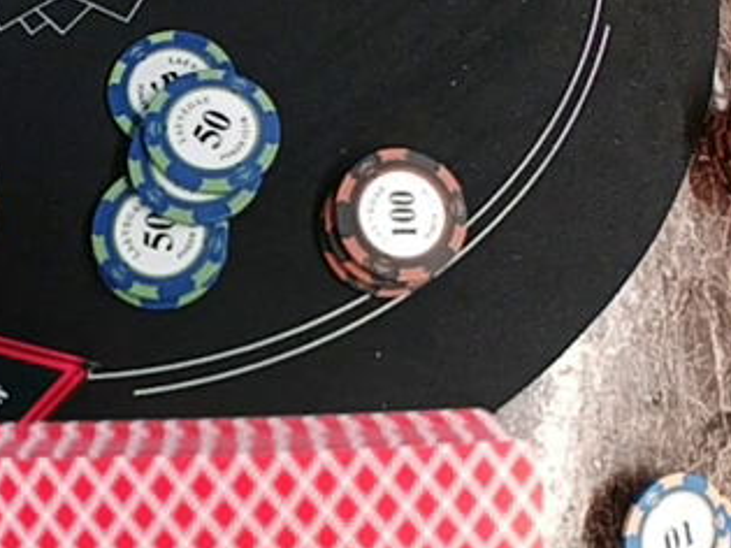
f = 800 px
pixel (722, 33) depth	11.0in
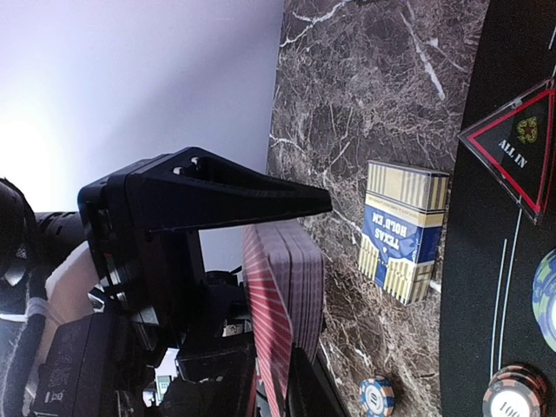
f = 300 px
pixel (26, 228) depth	4.7in
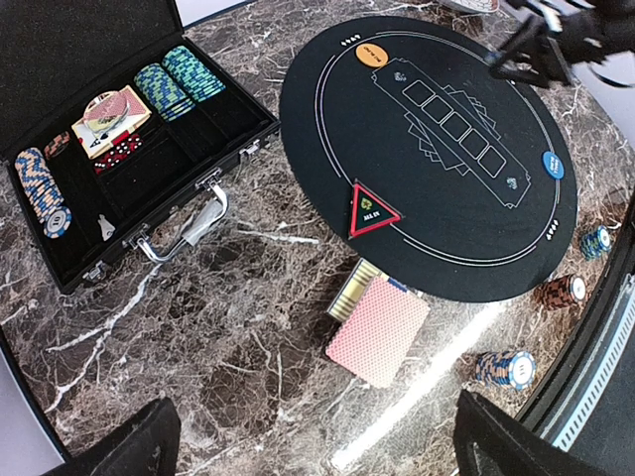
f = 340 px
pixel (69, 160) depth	12.9in
